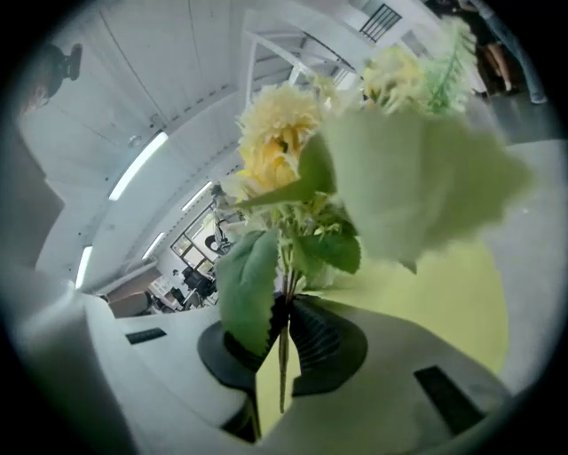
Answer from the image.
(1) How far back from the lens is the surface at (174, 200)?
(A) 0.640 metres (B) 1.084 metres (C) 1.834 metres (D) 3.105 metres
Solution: D
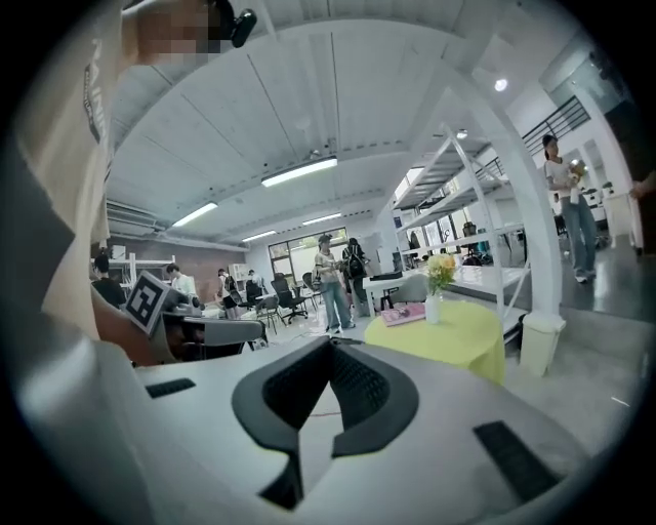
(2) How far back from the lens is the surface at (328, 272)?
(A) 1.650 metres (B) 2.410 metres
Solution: B
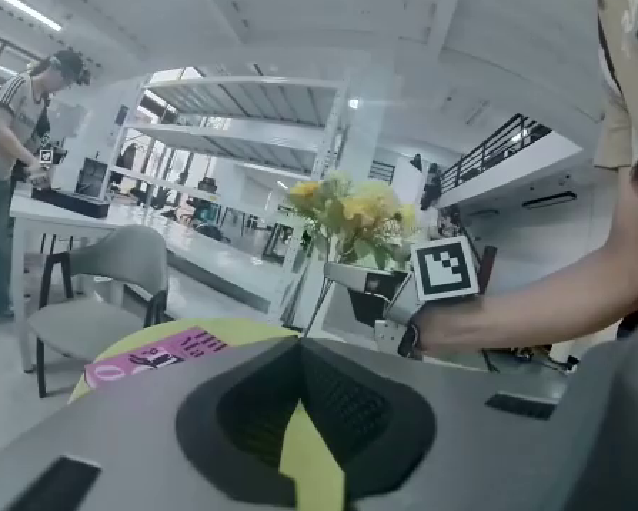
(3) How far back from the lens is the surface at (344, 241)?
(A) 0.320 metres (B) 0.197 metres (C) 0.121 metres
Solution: A
